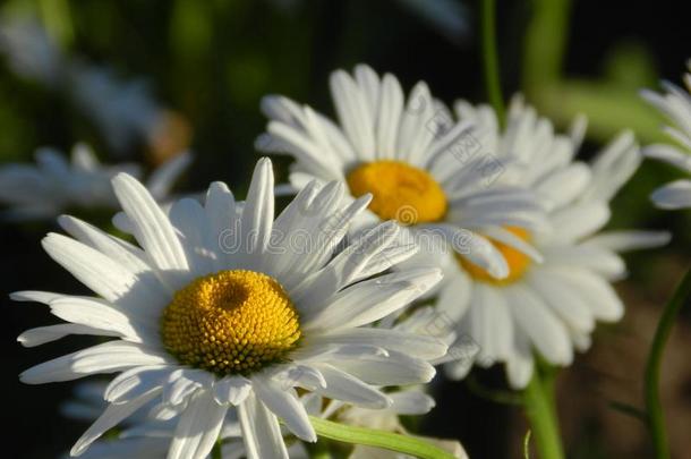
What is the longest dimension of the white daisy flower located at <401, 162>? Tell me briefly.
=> It's about 6.1 centimeters long.
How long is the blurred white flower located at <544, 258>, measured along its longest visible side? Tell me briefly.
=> I'd guess 6.0 centimeters.
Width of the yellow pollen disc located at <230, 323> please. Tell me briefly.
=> The yellow pollen disc located at <230, 323>: about 2.3 centimeters.
